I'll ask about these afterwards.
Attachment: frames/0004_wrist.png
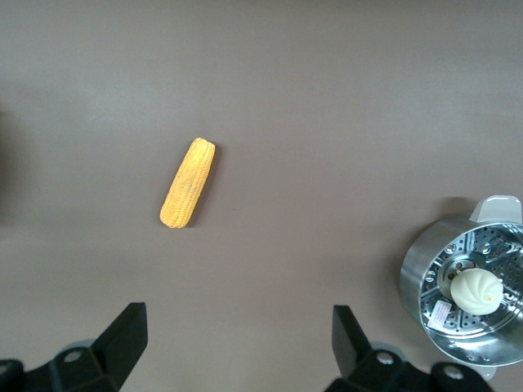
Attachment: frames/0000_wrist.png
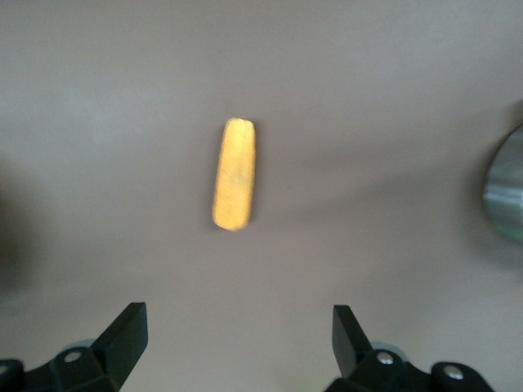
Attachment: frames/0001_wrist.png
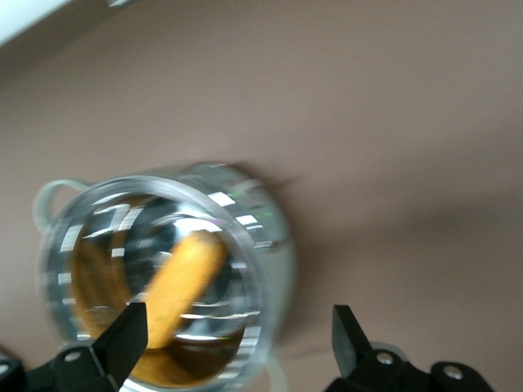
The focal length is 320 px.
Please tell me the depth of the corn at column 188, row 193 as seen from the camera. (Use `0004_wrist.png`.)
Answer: 50.9 cm, roughly.
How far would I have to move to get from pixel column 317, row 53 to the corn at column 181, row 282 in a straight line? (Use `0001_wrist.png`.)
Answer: roughly 29.7 cm
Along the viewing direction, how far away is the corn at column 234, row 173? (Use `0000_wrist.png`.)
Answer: About 43.2 cm.
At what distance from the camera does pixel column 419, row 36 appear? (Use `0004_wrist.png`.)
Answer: Estimated at 50.6 cm.
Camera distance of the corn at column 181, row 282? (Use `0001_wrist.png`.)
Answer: That's 34.1 cm.
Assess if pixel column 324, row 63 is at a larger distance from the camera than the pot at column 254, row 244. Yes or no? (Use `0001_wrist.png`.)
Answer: Yes.
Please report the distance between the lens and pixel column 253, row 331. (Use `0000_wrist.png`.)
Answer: The depth is 53.6 cm.
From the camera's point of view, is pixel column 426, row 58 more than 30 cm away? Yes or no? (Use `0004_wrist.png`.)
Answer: Yes.
